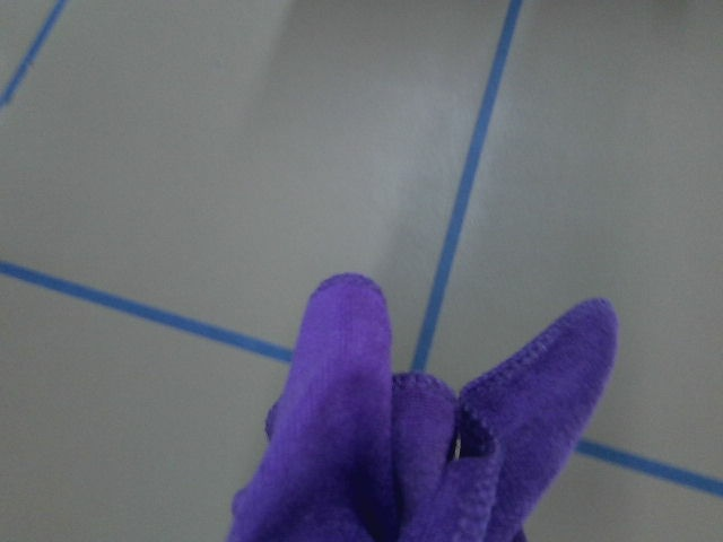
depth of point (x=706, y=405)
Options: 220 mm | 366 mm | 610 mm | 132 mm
366 mm
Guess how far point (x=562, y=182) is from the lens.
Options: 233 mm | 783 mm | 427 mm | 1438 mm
427 mm
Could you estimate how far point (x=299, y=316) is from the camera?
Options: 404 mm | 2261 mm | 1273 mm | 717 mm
404 mm
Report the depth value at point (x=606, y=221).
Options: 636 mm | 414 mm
414 mm
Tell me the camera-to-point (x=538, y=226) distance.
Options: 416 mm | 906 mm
416 mm
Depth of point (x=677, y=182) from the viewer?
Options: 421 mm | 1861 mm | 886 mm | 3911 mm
421 mm
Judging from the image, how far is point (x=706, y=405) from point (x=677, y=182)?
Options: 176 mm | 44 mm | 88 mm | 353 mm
176 mm
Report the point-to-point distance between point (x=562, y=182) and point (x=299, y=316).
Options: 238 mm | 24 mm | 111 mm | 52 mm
238 mm
